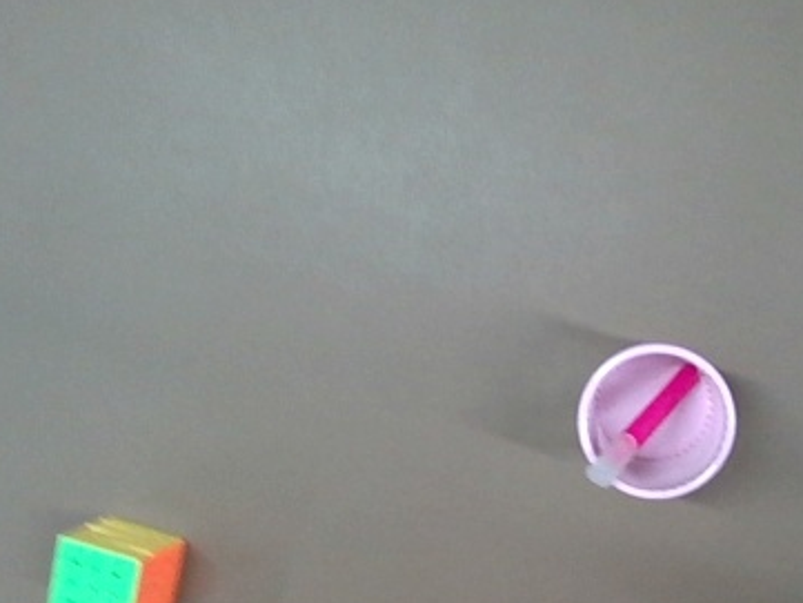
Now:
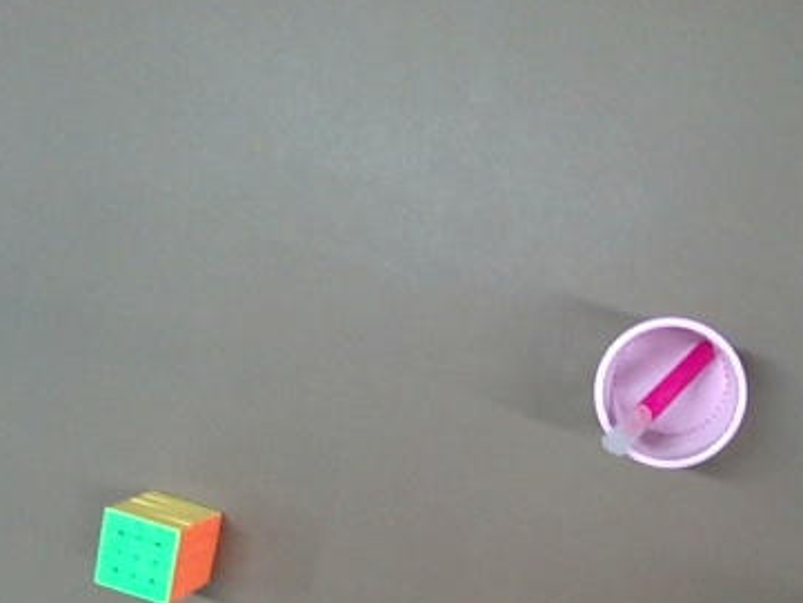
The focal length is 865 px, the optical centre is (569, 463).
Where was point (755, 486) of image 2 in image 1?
[740, 511]
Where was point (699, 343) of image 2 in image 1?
[684, 367]
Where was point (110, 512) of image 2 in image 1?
[64, 541]
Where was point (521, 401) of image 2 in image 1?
[500, 424]
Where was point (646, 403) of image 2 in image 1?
[631, 432]
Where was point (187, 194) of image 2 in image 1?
[146, 206]
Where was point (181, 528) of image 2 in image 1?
[141, 558]
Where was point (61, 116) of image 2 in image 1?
[7, 121]
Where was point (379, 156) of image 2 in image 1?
[350, 169]
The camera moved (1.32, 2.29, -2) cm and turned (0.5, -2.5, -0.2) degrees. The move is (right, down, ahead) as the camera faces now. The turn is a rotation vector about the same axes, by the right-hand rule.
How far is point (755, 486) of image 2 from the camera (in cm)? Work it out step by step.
Match in image 1: (740, 511)
Lens distortion: small
With the camera's turn undone = (740, 511) rotated by (-0.5, 2.5, 0.2) degrees = (780, 520)
Parallax in y = 520 - 486 = 34 px
Pixels from centre = 520 - 463 = 57 px
Depth = (focal length * move down - pixels from centre * move ahead) / parallax = (865 * 2.29 - 57 * (-2)) / 34 = (1980.85 - (-114)) / 34 = 2094.85 / 34 = 61.6 cm
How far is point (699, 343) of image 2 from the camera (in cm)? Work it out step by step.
Match in image 1: (684, 367)
Lens distortion: small
With the camera's turn undone = (684, 367) rotated by (-0.5, 2.5, 0.2) degrees = (723, 374)
Parallax in y = 374 - 343 = 31 px
Pixels from centre = 374 - 463 = -89 px
Depth = (focal length * move down - pixels from centre * move ahead) / parallax = (865 * 2.29 - (-89) * (-2)) / 31 = (1980.85 - 178) / 31 = 1802.85 / 31 = 58.2 cm
